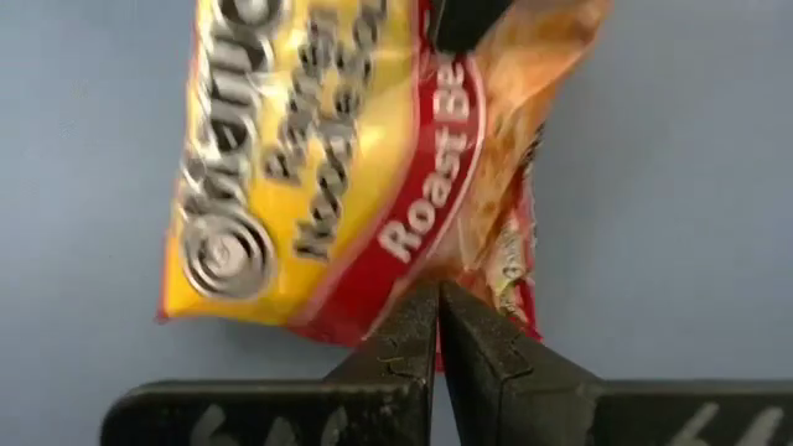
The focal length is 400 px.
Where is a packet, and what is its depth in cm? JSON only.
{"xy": [353, 192], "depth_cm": 9.5}
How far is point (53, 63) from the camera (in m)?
0.16
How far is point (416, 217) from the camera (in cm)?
9.8
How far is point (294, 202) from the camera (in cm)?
9.5
